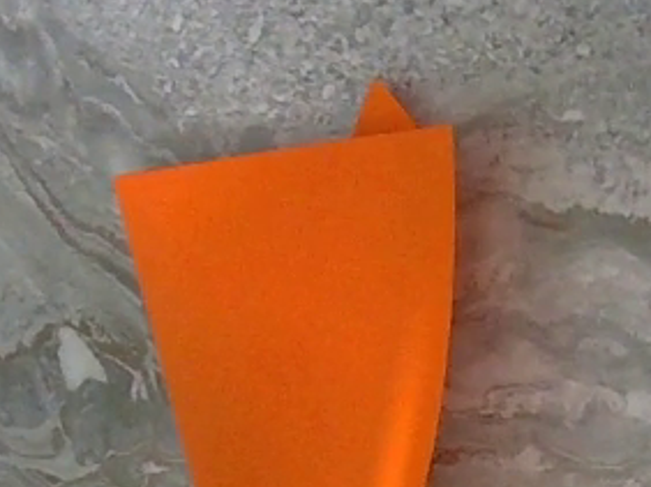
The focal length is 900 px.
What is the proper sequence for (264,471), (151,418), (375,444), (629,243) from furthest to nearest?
(151,418), (264,471), (375,444), (629,243)

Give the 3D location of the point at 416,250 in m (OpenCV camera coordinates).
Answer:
(0.016, 0.001, 0.156)

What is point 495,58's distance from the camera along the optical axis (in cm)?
14.2

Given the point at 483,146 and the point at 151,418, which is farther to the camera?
the point at 151,418

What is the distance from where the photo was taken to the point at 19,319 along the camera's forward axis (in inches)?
10.39

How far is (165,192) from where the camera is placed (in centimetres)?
19.3

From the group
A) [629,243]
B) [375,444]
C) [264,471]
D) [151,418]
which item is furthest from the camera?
[151,418]

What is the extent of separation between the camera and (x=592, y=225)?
136 mm

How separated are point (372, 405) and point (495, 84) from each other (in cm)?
6.3

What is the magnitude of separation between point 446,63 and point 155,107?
0.077 metres

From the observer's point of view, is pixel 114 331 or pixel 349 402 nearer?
pixel 349 402

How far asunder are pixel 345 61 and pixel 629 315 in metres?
0.066

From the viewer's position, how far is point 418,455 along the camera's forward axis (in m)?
0.166

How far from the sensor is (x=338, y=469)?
178 millimetres

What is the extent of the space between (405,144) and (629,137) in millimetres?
38

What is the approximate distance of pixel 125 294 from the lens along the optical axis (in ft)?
0.736

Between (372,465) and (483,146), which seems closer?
(483,146)

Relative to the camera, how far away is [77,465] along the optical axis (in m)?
0.262

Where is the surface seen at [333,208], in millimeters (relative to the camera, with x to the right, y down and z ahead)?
(2, -6, 165)

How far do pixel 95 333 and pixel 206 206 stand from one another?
7.1 centimetres

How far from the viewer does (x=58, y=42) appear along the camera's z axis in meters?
0.220

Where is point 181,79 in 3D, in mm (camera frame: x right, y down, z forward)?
(-30, -34, 194)

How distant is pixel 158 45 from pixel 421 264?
7.9 centimetres
